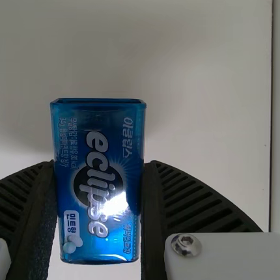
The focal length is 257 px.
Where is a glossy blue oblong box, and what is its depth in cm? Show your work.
Pixel: (97, 240)
Edges: (57, 181), (141, 181)
Span in the image = 141 - 57 = 84 px
Actual span ≈ 3.5 cm
Depth = focal length * actual span / span in the image = 257 * 3.5 / 84 = 10.7 cm
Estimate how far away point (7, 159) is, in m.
0.153
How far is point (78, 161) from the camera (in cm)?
10.4
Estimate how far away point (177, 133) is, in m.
0.167
